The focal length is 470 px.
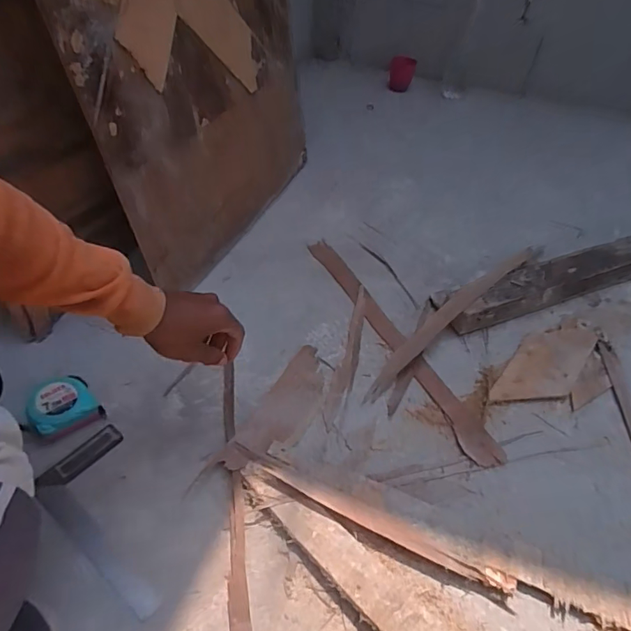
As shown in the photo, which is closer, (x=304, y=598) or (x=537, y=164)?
(x=304, y=598)

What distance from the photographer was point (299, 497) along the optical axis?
1.912 feet

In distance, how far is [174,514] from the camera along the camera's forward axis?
56.7 centimetres

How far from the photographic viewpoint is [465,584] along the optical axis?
1.773ft

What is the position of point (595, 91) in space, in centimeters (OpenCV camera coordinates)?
(87.1, -69.8, 146.8)

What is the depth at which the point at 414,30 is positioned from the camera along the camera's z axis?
1.608 meters

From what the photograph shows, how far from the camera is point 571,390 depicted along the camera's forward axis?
731 millimetres

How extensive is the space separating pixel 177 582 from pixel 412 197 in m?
0.916

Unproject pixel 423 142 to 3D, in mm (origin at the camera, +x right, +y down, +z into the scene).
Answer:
(302, -482, 1316)

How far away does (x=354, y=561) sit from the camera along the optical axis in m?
0.537

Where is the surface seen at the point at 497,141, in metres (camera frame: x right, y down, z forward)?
(0.502, -0.479, 1.299)

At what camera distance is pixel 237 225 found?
0.920 m

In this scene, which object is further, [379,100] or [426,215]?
[379,100]

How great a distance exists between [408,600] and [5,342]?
658mm

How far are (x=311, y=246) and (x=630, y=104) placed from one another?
1.216 m

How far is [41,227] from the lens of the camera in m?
0.361

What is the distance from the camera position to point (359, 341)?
2.594 feet

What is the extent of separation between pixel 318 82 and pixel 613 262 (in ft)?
3.161

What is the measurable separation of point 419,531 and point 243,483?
0.222 metres

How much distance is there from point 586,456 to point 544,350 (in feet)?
0.605

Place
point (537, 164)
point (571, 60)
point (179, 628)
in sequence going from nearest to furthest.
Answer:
point (179, 628) < point (537, 164) < point (571, 60)

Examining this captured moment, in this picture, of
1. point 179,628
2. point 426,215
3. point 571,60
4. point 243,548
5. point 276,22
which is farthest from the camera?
point 571,60

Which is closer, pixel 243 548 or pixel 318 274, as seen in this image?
pixel 243 548
